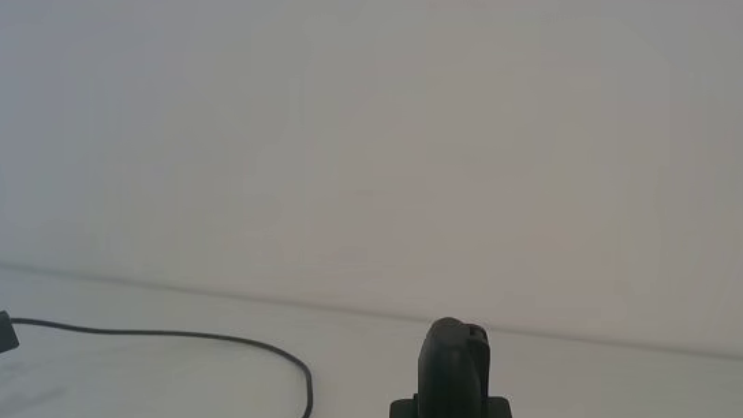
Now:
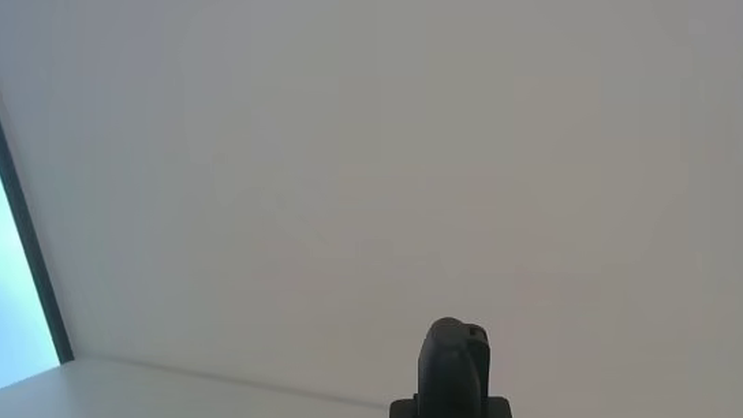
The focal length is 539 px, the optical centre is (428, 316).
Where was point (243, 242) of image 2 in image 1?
[114, 103]
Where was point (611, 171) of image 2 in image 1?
[534, 22]
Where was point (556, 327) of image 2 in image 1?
[470, 201]
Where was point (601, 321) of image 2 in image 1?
[517, 194]
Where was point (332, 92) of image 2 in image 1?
out of view
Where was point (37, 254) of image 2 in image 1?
out of view
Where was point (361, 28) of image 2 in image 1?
out of view
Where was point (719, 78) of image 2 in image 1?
out of view
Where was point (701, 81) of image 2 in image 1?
out of view
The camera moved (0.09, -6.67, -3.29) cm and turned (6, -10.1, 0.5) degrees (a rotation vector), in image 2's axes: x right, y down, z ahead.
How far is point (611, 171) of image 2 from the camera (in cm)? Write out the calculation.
Same point in image 1: (534, 22)
Lens distortion: small
Corrected for the turn = (534, 22) rotated by (-6, 10.1, -0.5) degrees = (627, 78)
Disparity in y = 78 - 171 = -93 px
Pixels from centre = 78 - 316 = -238 px
Depth = (focal length * move down - pixels from centre * move ahead) / disparity = (539 * (-6.67) - (-238) * (-3.29)) / (-93) = (-3595.13 - 783.02) / (-93) = -4378.15 / (-93) = 47.1 cm
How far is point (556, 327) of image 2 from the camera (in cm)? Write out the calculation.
Same point in image 1: (470, 201)
Lens distortion: small
Corrected for the turn = (470, 201) rotated by (-6, 10.1, -0.5) degrees = (566, 256)
Disparity in y = 256 - 327 = -71 px
Pixels from centre = 256 - 316 = -60 px
Depth = (focal length * move down - pixels from centre * move ahead) / disparity = (539 * (-6.67) - (-60) * (-3.29)) / (-71) = (-3595.13 - 197.4) / (-71) = -3792.53 / (-71) = 53.4 cm
